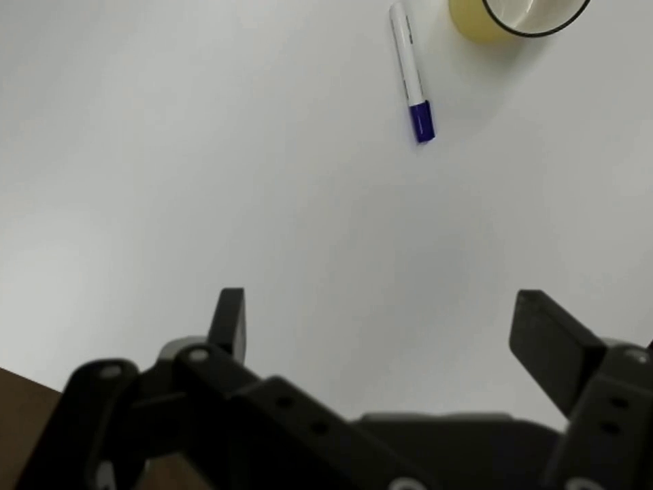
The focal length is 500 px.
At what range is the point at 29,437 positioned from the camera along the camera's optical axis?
1.416 meters

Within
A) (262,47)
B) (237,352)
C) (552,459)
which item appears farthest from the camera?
(262,47)

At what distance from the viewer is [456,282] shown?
0.569 metres

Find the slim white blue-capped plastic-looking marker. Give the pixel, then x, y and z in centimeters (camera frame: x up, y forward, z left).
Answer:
[409, 67], at (17.3, 49.4, -8.0)

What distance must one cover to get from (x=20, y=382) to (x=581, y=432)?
5.302ft

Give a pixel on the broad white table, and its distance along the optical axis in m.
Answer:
(135, 171), 0.495 m

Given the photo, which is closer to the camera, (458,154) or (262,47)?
(262,47)

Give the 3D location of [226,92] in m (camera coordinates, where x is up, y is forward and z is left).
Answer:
(0.150, 0.486, 0.098)

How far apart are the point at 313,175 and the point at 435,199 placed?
133mm

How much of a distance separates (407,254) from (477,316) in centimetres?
11.4

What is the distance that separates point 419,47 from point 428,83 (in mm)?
35

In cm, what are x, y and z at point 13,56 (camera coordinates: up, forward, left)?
(17.9, 45.4, 29.7)

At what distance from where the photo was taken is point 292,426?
0.085 metres

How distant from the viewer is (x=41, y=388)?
54.18 inches

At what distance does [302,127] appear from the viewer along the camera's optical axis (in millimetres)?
504

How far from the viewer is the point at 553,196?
556 mm

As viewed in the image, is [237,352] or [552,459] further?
[237,352]

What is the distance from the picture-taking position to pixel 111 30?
0.459 metres

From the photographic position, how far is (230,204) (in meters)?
0.515
